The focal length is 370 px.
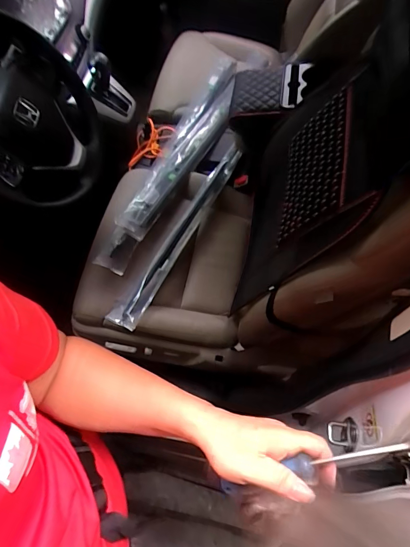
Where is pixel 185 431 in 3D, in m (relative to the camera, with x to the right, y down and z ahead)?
(-0.020, 0.163, 0.377)

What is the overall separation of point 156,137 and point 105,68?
0.825ft

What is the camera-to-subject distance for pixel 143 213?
3.032 feet

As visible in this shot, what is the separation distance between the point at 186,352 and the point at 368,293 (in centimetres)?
50.6

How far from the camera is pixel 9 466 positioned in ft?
0.902

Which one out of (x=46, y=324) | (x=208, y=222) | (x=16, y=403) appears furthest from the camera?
(x=208, y=222)

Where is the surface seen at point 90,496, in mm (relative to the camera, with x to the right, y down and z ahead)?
(-128, 249, 407)

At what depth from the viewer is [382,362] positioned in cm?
40.7

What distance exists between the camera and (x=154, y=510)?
1.272 m

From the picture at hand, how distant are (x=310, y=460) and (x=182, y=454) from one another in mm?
823

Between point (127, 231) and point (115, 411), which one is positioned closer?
point (115, 411)

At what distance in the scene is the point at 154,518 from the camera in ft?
4.114

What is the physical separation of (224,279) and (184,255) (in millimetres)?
128

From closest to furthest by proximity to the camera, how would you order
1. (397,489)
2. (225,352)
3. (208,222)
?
(397,489), (225,352), (208,222)

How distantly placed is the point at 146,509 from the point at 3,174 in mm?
1190

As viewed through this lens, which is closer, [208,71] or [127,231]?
[127,231]

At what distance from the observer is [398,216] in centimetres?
44.6

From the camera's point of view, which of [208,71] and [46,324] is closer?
[46,324]

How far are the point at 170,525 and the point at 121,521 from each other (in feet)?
3.304

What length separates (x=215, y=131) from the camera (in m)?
1.075

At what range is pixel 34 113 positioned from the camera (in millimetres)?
648

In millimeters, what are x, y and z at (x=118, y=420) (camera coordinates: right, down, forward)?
(-97, 165, 411)

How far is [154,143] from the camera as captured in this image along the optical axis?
110.1 centimetres
